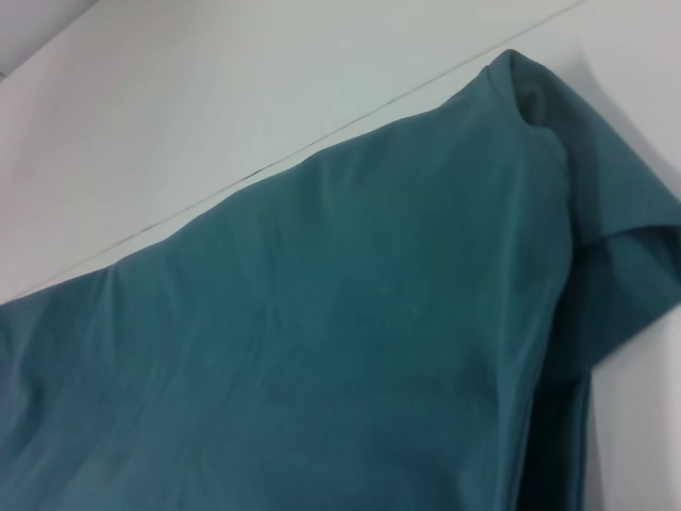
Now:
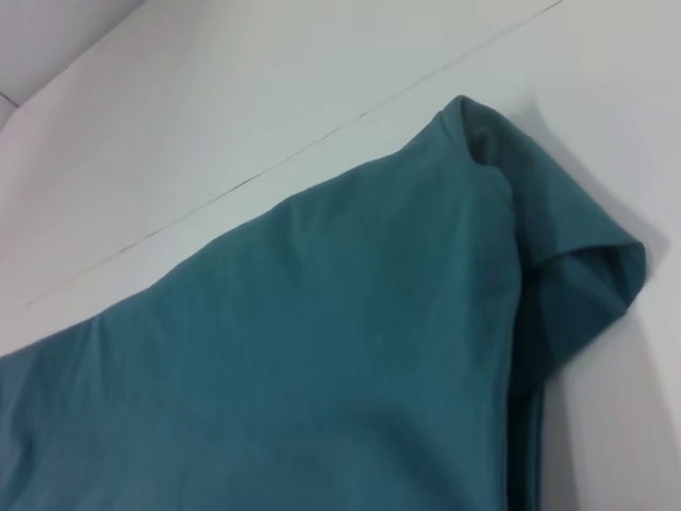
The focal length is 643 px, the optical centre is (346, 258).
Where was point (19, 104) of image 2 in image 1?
[6, 74]
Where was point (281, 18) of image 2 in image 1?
out of view
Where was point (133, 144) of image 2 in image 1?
[129, 124]
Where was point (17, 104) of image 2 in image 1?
[4, 74]
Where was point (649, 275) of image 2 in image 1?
out of view
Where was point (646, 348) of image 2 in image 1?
out of view
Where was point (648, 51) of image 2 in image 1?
out of view
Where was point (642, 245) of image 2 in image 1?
out of view
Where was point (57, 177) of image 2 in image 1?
[46, 157]
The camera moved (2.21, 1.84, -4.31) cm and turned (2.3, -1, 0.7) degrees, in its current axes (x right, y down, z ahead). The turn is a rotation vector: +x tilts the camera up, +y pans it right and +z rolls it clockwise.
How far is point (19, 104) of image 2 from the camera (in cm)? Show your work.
In image 1: (6, 74)
Lens distortion: small
Without the rotation = (6, 74) rotated by (-2.3, 1, -0.7) degrees = (22, 107)
Parallax in x = 22 - 19 = 3 px, too small to triangulate
Depth by eye: about 119.3 cm
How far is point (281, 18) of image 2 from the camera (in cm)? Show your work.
In image 1: out of view, so can't triangulate
Depth by eye: about 64.1 cm
